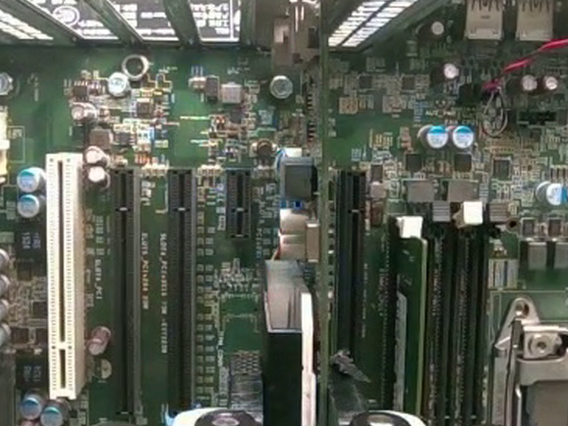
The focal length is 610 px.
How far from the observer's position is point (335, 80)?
0.223 meters

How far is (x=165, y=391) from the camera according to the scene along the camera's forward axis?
9.05 inches

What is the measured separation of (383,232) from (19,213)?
13.3 cm

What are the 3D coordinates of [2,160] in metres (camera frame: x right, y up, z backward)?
(-0.098, 0.018, -0.209)

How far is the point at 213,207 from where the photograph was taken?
8.83 inches

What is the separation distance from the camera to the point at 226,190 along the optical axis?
0.223 m

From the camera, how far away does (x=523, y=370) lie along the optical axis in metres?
0.236

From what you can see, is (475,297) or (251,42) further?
(475,297)

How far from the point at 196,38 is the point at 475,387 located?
0.165 meters

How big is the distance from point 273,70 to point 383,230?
7.2cm

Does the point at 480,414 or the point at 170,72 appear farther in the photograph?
the point at 480,414

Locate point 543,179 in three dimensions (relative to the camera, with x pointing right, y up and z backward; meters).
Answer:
(0.098, 0.013, -0.232)

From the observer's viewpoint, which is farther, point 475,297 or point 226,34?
point 475,297

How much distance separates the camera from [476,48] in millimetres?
220

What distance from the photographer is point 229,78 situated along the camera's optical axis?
0.721 feet

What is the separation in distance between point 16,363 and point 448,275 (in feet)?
0.533

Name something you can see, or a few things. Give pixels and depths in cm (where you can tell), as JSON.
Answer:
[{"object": "gpu", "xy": [287, 395]}, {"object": "motherboard", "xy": [201, 98], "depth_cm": 22.0}]

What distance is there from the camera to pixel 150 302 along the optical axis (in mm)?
226
